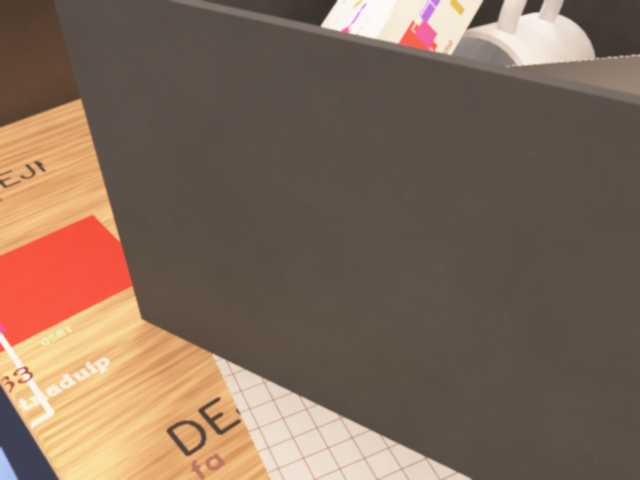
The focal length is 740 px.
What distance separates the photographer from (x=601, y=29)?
46.7 cm

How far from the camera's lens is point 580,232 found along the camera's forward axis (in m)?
0.26

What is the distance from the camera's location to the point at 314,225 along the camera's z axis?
33.0 centimetres

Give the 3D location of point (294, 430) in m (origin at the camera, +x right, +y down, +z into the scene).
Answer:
(-0.014, 0.103, 0.400)

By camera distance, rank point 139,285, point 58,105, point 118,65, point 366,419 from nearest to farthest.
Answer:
point 118,65, point 366,419, point 139,285, point 58,105

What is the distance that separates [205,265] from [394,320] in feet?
0.38

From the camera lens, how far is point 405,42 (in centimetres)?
34.1

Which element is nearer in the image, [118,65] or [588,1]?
[118,65]

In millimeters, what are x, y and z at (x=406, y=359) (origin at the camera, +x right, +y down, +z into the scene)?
(41, 56, 347)

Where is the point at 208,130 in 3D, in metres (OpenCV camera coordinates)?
(-0.050, -0.049, 0.333)

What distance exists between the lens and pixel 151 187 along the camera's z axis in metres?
0.38

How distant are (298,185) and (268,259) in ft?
0.18

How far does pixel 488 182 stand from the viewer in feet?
0.87

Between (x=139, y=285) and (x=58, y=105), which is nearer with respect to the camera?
(x=139, y=285)

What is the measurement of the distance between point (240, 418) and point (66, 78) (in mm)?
425

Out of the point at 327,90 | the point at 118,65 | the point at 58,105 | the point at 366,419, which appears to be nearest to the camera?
the point at 327,90

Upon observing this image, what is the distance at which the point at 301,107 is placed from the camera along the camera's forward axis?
0.29 m

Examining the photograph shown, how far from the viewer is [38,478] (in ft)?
3.01

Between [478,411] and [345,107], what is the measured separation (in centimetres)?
15.5

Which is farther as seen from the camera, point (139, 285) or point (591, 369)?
point (139, 285)

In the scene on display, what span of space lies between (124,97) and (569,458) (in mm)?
262

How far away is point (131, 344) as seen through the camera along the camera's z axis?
457 millimetres

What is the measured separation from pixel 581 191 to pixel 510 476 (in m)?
0.17
